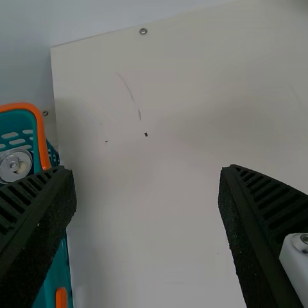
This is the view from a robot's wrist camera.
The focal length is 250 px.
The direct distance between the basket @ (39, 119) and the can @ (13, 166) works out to 3.4 in.
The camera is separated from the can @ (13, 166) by 13.8 in.
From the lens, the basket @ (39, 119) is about 12.5 in away.
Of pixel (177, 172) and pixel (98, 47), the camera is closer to pixel (177, 172).
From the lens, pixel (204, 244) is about 11.6 in away.
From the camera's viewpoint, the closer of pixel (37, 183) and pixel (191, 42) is pixel (37, 183).
